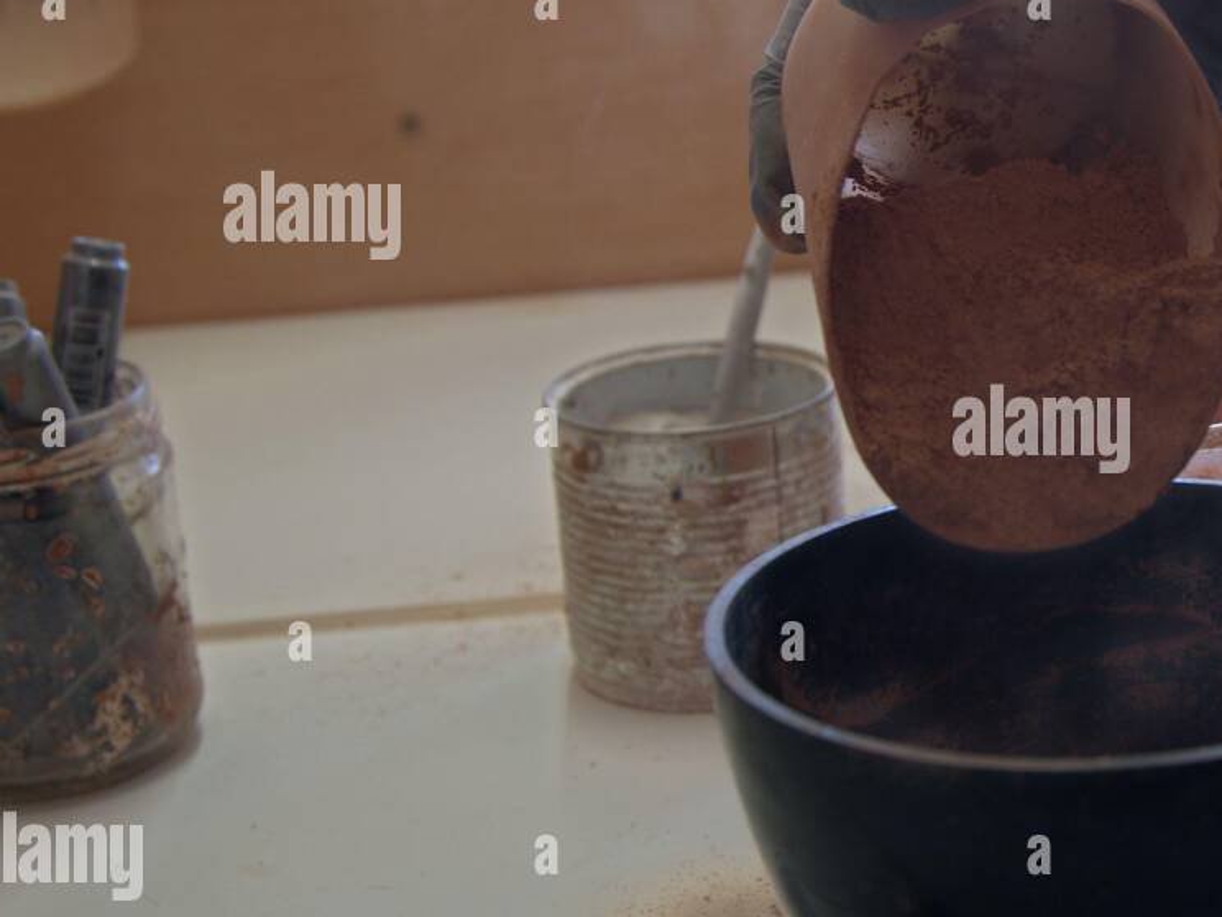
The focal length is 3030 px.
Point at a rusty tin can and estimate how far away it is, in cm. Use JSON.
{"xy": [677, 502], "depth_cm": 87.5}
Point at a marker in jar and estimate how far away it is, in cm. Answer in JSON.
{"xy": [89, 317], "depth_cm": 84.5}
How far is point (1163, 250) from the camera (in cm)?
73.6
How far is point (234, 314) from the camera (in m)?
1.256
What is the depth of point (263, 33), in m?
1.201
